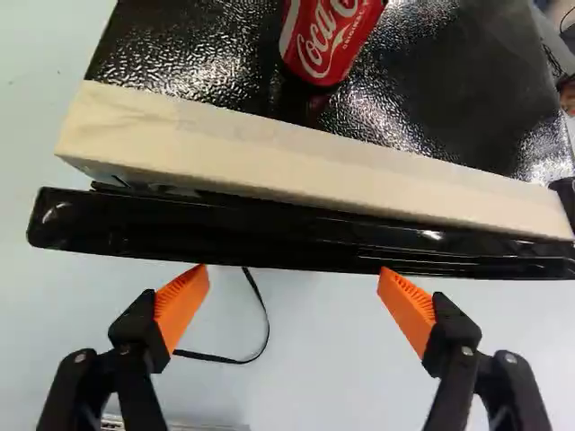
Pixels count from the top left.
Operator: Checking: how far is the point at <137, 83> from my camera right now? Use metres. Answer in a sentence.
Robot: The point at <137, 83> has a depth from the camera of 0.149 m.
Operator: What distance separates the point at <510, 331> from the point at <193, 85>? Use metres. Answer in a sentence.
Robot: The distance of the point at <510, 331> from the point at <193, 85> is about 1.790 m.
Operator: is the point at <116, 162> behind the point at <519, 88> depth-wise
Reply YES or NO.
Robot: NO
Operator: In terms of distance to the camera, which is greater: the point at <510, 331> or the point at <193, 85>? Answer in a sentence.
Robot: Seen from the camera, of the point at <510, 331> and the point at <193, 85> the further one is the point at <510, 331>.
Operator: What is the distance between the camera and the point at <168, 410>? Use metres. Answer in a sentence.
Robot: In camera coordinates, the point at <168, 410> has a depth of 0.742 m.
